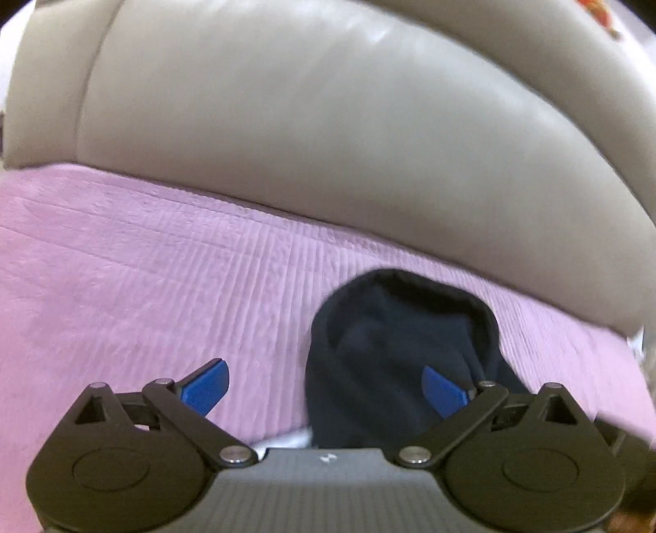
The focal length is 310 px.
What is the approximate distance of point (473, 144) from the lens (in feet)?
1.161

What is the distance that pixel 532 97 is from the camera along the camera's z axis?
321 mm

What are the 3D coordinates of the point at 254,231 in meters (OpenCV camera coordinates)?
(-0.095, -0.082, 0.391)

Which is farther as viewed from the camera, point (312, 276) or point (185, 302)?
point (312, 276)

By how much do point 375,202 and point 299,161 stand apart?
0.119m

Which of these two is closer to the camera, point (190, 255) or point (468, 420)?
point (468, 420)

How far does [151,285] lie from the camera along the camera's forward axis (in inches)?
11.22

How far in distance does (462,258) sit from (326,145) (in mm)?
287

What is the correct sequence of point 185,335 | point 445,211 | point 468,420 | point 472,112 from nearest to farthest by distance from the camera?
point 468,420 → point 185,335 → point 472,112 → point 445,211

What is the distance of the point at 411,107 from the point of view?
1.072ft

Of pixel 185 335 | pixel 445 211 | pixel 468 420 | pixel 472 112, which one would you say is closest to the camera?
pixel 468 420

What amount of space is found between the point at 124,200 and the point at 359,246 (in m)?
0.344

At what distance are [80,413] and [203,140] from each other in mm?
378

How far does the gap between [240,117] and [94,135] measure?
23.9 centimetres

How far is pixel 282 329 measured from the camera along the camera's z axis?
0.307 metres

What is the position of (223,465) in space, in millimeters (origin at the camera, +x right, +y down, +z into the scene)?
(-23, 37, 57)

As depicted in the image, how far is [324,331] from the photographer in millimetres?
272

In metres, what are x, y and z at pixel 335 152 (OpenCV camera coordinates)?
(0.010, -0.181, 0.367)

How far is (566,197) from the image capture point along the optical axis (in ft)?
1.294

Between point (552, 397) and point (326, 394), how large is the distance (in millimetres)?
191

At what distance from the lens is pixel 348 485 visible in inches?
2.07

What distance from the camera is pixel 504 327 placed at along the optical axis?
1.424 feet

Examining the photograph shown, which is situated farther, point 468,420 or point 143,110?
point 143,110
